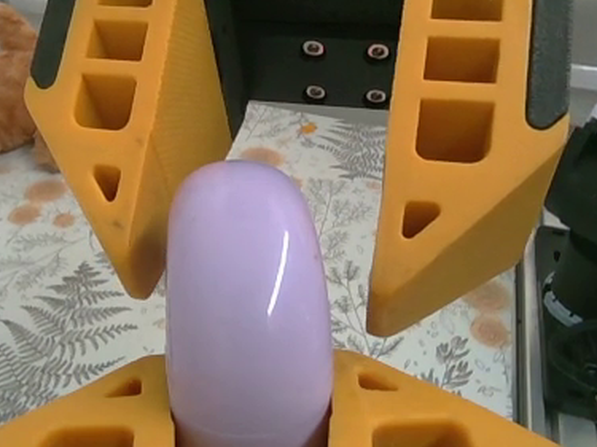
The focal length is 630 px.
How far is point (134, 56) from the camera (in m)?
0.116
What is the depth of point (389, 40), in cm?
14.6
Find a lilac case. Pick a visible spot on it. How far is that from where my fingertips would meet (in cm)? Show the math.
Where the fingertips would meet: pixel (251, 391), depth ~ 9.3 cm
Lilac case: pixel (249, 301), depth ~ 7.0 cm
Ahead = object depth - fingertip depth = 7.0 - 9.3 = -2.3 cm
Right of the fingertips ~ -0.1 cm
Down from the fingertips ~ -1.9 cm
Straight-line distance = sqrt(ahead**2 + right**2 + down**2) = sqrt((-2.3)**2 + (-0.1)**2 + (-1.9)**2) = 3.0 cm
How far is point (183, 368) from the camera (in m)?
0.072
